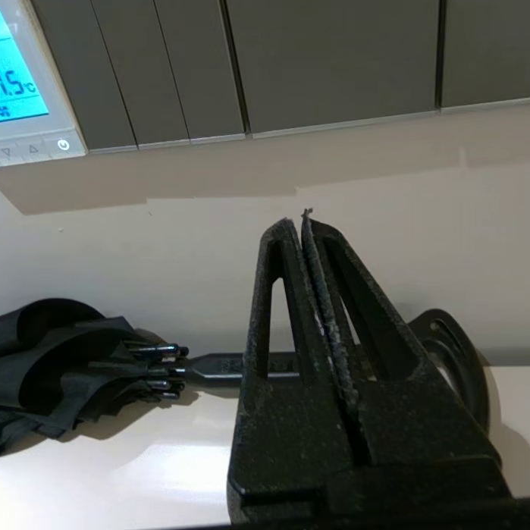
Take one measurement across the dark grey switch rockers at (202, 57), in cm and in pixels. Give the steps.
Real size ≈ 2.7 cm
Opposite edges: (171, 63), (229, 52)
Apparent size = sqrt((229 - 171)^2 + (63 - 52)^2) = 59 px
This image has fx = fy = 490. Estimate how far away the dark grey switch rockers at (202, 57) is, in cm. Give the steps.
Distance = focal length * real size / apparent size = 490 * 2.7 / 59 = 22.4 cm
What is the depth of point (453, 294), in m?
0.301
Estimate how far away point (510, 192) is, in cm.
24.8
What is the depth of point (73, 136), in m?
0.249
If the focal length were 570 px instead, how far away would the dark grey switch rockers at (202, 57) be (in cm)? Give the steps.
Distance = focal length * real size / apparent size = 570 * 2.7 / 59 = 26.1 cm
